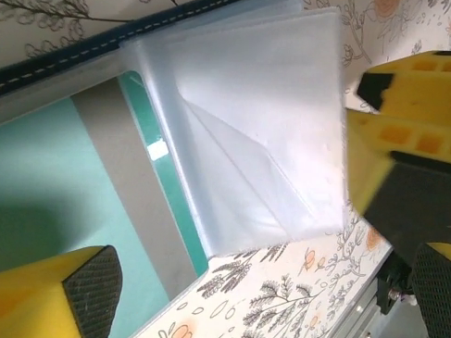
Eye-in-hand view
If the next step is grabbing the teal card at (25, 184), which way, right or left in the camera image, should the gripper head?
left
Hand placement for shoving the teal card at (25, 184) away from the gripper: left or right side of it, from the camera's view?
right
